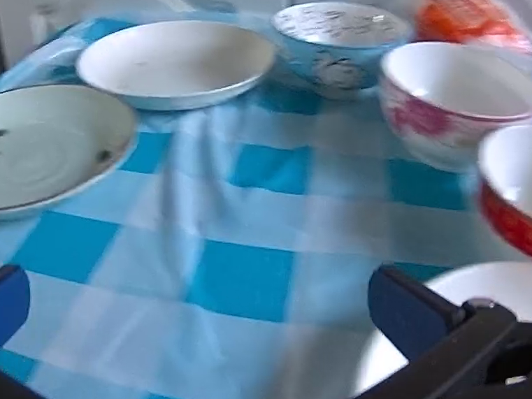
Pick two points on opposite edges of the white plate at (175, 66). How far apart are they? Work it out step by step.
Actual span ≈ 16.9 cm
Edges: (77, 70), (272, 61)
Span in pixels = √((272 - 77)² + (70 - 61)²) = 195 px
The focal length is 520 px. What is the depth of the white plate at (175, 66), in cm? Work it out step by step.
Depth = focal length · actual span / span in pixels = 520 · 16.9 / 195 = 45.1 cm
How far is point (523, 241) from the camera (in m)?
0.222
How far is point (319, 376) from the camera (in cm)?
20.9
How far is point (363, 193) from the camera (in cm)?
31.9
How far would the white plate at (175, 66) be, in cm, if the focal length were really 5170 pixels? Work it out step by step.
Depth = focal length · actual span / span in pixels = 5170 · 16.9 / 195 = 448.1 cm
